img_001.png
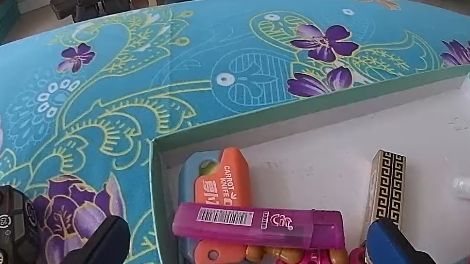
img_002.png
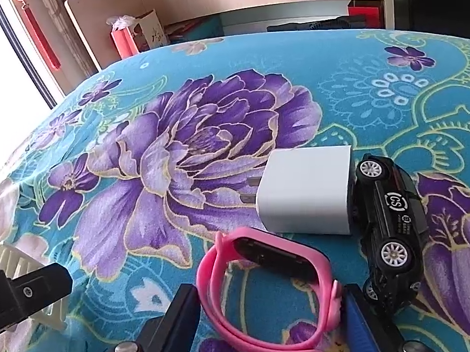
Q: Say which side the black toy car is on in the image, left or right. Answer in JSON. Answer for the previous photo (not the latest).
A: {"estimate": "left"}
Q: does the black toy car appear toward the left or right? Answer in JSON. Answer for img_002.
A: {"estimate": "right"}
